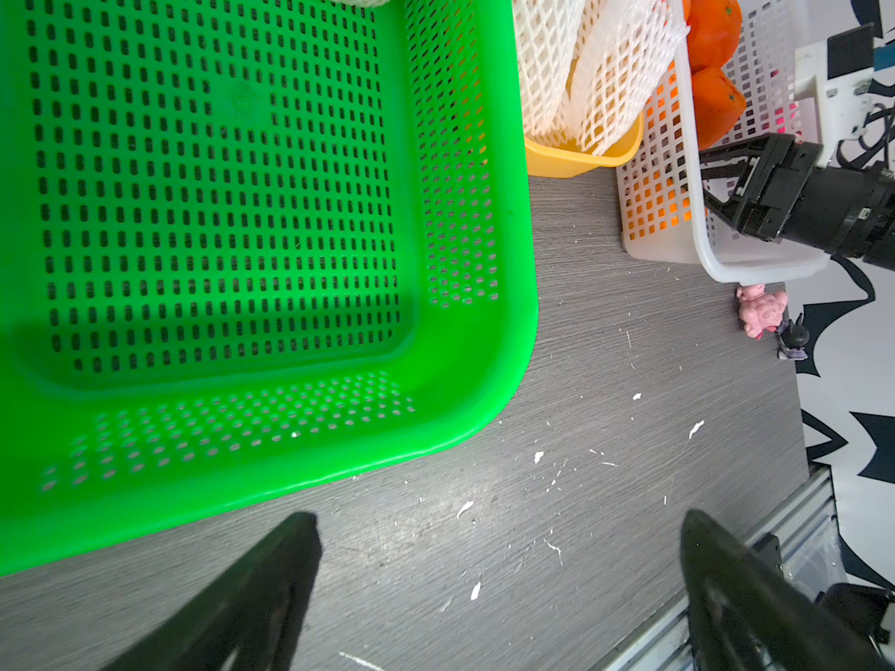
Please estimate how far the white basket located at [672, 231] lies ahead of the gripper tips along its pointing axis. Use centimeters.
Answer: ~25.6cm
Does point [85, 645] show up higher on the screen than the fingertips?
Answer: no
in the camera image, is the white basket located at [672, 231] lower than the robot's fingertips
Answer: no
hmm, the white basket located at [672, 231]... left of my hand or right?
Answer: right
